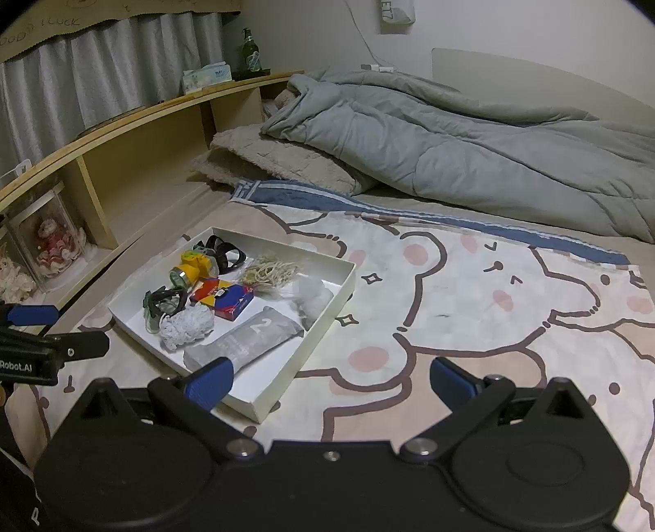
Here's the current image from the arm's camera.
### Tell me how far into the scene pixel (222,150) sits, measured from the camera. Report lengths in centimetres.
80.0 centimetres.

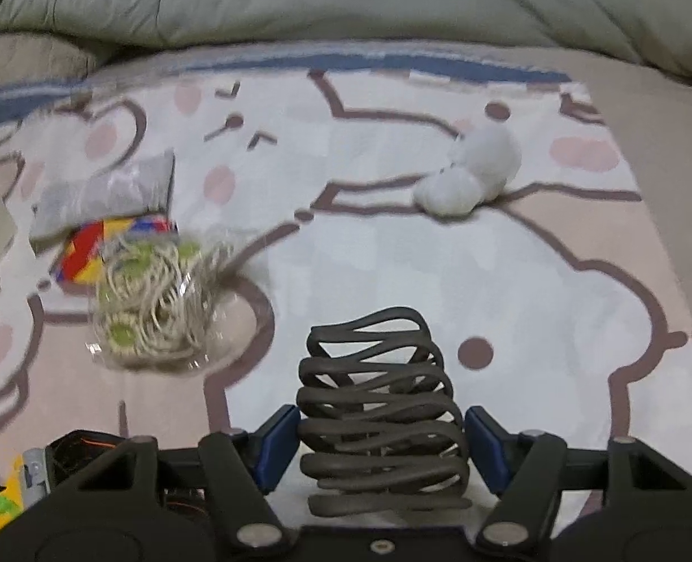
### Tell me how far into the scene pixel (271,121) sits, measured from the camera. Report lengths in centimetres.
35.4 centimetres.

